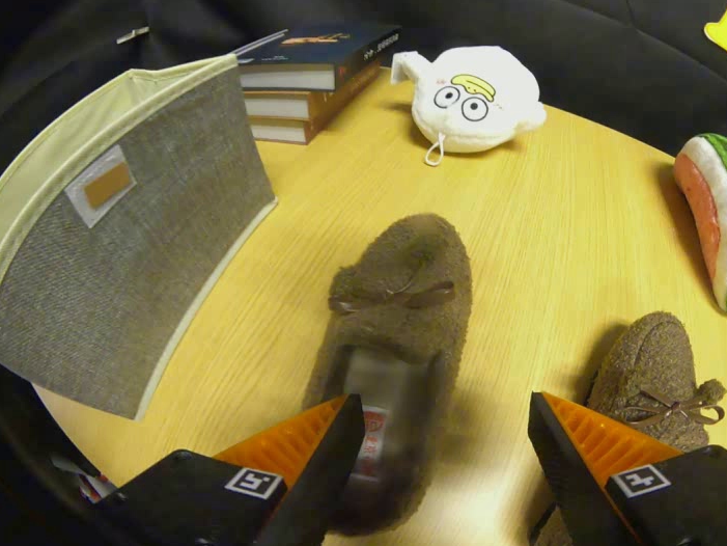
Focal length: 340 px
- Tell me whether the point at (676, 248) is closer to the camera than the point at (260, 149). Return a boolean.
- True
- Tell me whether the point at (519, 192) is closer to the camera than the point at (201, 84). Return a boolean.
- False
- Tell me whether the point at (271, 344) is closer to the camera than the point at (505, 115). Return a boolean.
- True
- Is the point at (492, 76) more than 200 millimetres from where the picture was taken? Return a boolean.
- True
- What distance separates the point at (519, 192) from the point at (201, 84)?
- 320 millimetres
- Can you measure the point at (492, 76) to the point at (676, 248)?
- 314 millimetres
